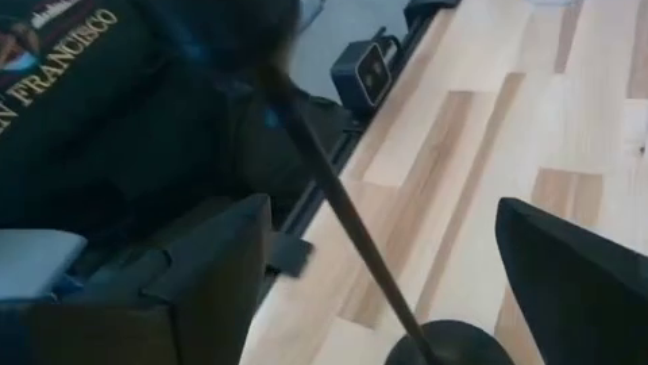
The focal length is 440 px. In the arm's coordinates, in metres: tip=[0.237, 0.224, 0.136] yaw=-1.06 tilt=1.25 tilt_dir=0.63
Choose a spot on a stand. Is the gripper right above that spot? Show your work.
Stand: at (448, 350)
Where the gripper would land: (386, 214)
Gap right in the picture: about -0.006 m (measured parallel to the ground, though from here the point appears right of the landing spot)
Gap up in the picture: about 0.026 m (measured parallel to the ground, though from here the point appears below the landing spot)
Picture right, in the arm's axes = (cos(yaw), sin(yaw)) = (cos(-1.06), sin(-1.06)) = (0.489, -0.872)
Picture up, in the arm's axes = (-sin(yaw), cos(yaw)) = (0.872, 0.489)
Move = gap right * picture right + gap up * picture up = -0.006 * (0.489, -0.872) + 0.026 * (0.872, 0.489) = (0.020, 0.018) m
Target = tip + move = (0.237, 0.224) + (0.020, 0.018) = (0.257, 0.242) m
Distance to move = sqrt(0.020^2 + 0.018^2) = 0.027 m
Lined up (within 0.02 m)? 0.027 >= 0.02, so no
